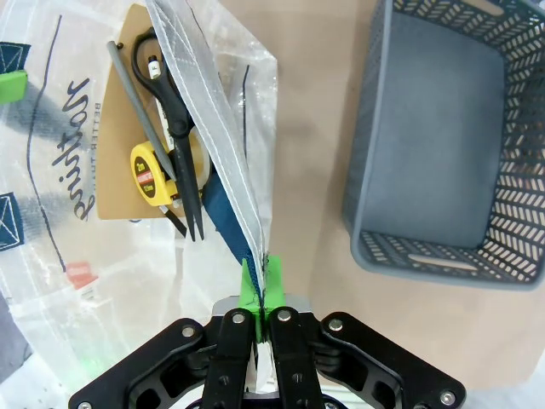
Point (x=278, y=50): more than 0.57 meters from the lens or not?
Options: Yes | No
No
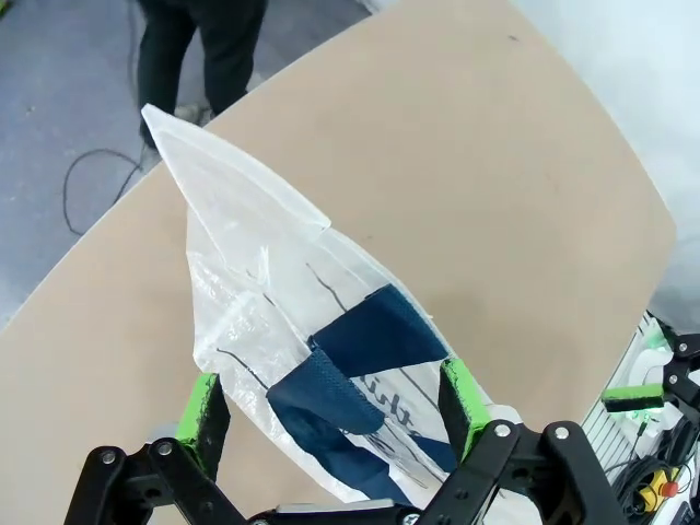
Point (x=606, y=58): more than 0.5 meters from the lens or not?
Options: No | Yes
Yes
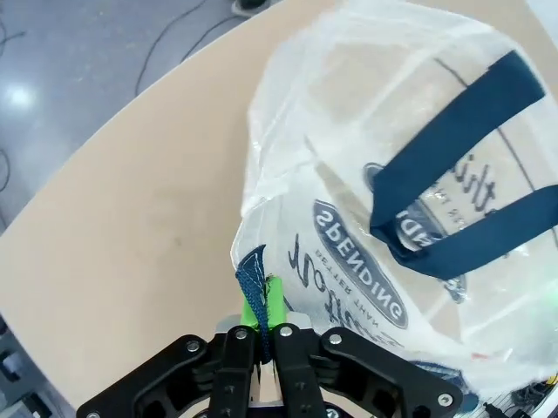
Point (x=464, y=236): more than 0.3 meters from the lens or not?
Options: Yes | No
No
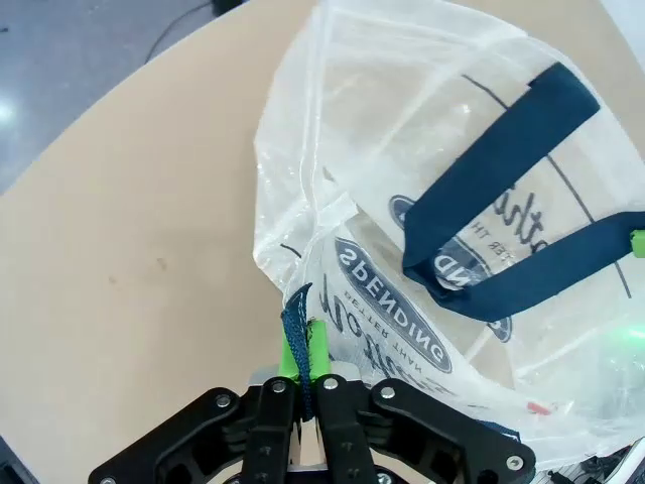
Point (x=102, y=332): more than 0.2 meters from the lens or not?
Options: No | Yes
Yes
